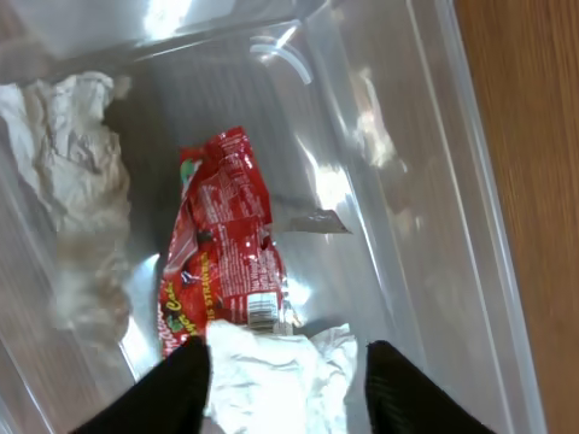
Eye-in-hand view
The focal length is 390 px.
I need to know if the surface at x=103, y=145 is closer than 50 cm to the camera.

yes

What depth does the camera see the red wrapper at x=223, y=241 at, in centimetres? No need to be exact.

20 cm, roughly.

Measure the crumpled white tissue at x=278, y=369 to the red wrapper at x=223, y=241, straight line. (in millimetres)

That's roughly 73 mm.

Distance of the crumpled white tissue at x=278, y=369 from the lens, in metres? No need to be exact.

0.20 m from the camera.

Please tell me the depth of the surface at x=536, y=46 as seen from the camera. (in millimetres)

Maybe 290 mm.

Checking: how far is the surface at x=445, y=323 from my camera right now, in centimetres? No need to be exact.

Approximately 29 cm.

